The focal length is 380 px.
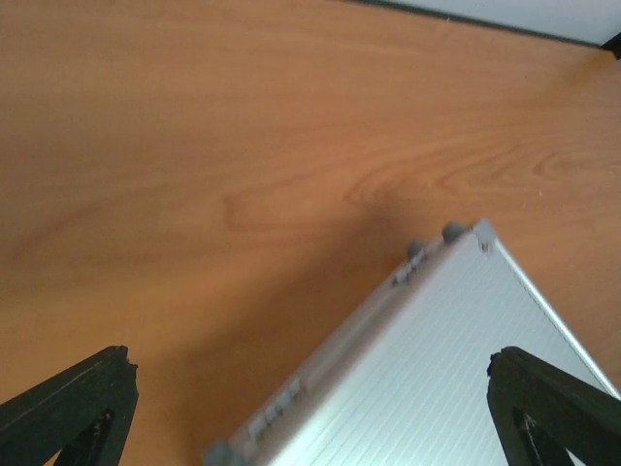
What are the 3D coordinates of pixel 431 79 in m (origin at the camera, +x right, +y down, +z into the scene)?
(0.122, -0.153, 0.373)

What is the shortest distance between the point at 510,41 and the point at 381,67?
243 millimetres

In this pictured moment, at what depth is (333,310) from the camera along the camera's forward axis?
9.47 inches

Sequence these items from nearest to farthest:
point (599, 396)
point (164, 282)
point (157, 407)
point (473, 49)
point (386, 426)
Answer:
1. point (599, 396)
2. point (386, 426)
3. point (157, 407)
4. point (164, 282)
5. point (473, 49)

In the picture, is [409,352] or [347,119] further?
[347,119]

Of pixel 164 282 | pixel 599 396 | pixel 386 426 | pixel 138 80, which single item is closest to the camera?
pixel 599 396

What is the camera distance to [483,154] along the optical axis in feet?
1.200

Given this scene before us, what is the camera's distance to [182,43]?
0.866ft

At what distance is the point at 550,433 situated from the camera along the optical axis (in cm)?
7.1

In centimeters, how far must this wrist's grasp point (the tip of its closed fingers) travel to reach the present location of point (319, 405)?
6.7

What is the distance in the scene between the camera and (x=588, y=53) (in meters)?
0.564

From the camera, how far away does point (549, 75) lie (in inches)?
19.11

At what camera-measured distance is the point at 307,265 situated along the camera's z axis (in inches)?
9.61

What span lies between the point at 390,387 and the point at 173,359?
109 millimetres

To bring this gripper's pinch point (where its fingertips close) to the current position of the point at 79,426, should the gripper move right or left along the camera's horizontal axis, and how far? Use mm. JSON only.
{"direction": "left", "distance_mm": 46}

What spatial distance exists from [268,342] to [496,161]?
29.1 cm

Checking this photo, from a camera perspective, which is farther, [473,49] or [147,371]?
[473,49]

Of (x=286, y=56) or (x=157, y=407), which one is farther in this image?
(x=286, y=56)

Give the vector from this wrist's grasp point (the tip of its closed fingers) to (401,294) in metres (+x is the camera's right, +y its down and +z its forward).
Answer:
(0.047, -0.004, 0.100)

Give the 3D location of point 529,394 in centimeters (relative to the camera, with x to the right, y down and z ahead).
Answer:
(4.5, 3.3, 7.7)

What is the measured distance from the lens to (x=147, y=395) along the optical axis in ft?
0.601

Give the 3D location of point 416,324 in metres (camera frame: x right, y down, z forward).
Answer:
(0.053, 0.044, 0.183)

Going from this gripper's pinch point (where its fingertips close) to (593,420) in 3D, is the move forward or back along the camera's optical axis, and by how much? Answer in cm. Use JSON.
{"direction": "back", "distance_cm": 3.4}

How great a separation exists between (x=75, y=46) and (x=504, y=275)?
0.292 metres

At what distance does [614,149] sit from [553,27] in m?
0.204

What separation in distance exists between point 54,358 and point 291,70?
0.812 feet

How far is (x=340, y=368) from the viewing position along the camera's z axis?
0.165 meters
